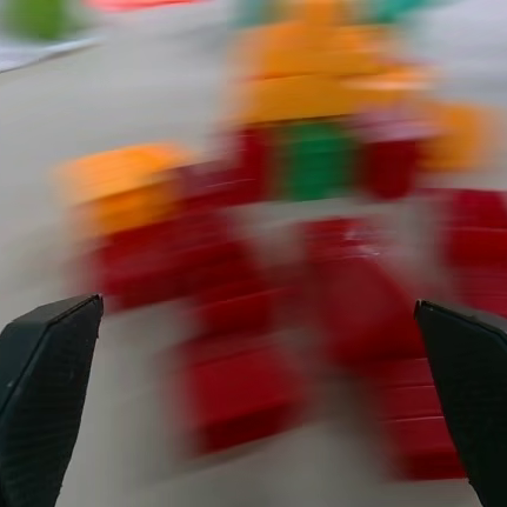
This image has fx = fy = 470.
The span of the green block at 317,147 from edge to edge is 3.0 cm.
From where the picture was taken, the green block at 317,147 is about 20.2 cm away.
